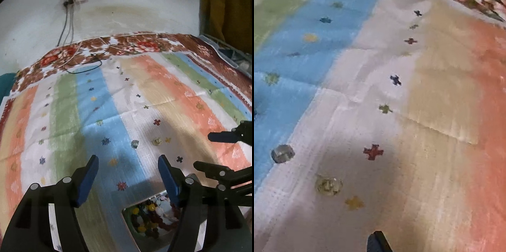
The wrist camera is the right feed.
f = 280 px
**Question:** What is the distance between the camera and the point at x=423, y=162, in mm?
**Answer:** Looks like 275 mm.

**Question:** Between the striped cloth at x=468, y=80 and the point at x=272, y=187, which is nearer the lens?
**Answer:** The point at x=272, y=187 is the nearer one.

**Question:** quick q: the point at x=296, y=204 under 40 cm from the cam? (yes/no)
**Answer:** Yes

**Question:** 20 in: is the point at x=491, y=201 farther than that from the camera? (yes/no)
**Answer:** No

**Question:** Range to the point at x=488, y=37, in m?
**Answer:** Around 0.509 m.

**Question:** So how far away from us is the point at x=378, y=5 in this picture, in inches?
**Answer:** Somewhere near 19.2 in.

